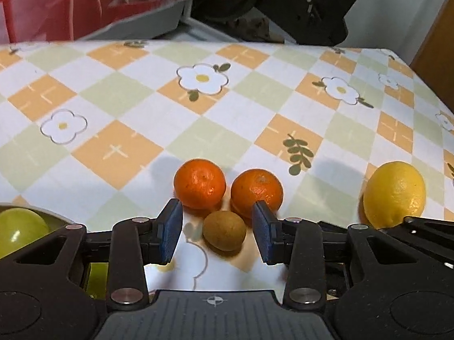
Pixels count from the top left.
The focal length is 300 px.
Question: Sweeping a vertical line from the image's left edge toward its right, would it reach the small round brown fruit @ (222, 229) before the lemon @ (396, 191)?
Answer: yes

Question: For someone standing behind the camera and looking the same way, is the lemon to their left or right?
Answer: right

